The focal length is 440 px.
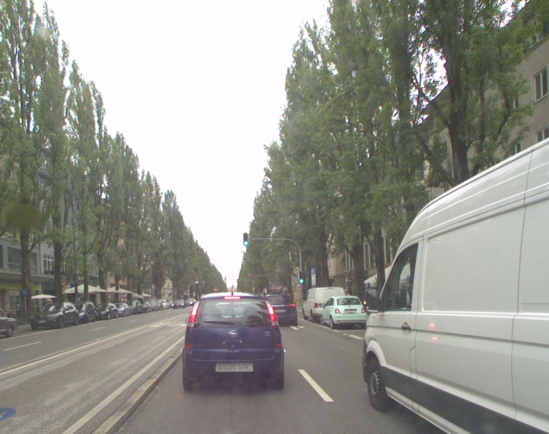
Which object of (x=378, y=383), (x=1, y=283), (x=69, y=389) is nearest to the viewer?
(x=378, y=383)

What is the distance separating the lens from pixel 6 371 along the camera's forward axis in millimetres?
8341

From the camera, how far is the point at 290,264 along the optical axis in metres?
64.7

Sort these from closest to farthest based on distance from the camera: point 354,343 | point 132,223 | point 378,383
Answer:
point 378,383
point 354,343
point 132,223

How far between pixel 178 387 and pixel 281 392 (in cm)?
170

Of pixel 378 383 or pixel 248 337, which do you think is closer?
pixel 378 383

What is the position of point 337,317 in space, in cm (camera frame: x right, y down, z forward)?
(275, 443, 1956)

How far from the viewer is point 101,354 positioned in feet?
34.6

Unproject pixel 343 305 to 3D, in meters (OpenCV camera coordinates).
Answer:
(3.04, 3.95, 19.84)

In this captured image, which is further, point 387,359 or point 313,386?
point 313,386

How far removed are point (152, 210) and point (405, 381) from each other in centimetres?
7735

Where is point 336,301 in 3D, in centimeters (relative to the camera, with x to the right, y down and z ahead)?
(278, 382, 2016)

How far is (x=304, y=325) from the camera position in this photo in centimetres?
2194

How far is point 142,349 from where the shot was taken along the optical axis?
38.3ft

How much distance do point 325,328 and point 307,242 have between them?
3290 centimetres

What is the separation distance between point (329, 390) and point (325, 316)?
14.6 m

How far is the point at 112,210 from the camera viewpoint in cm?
5544

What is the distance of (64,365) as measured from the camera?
8862 millimetres

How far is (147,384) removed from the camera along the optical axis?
267 inches

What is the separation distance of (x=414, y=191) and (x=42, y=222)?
29057 mm

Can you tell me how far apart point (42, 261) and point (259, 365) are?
163 feet

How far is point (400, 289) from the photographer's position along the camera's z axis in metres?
5.46

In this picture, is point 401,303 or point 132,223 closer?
point 401,303
